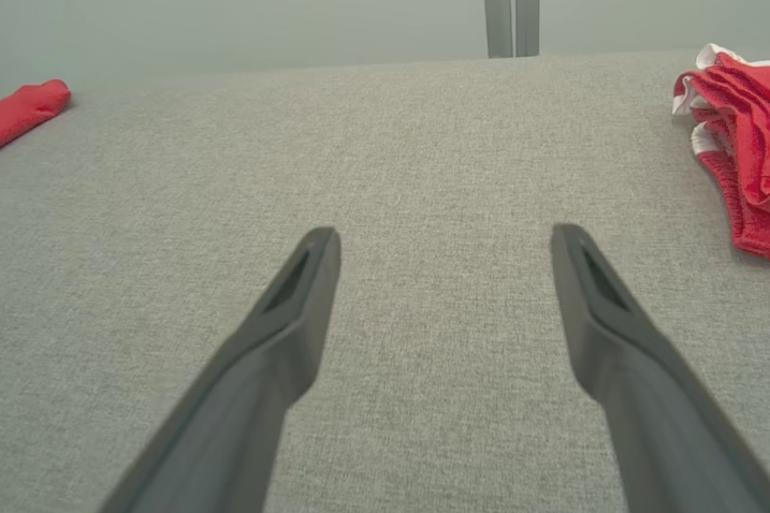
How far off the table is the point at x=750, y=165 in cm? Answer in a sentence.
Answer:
Measured up from the table, the point at x=750, y=165 is at 3.6 cm.
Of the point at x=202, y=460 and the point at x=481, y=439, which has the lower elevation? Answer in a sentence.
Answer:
Of the point at x=202, y=460 and the point at x=481, y=439, the point at x=481, y=439 is lower.
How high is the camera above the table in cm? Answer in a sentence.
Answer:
The lens's height over the table is 20.0 cm.
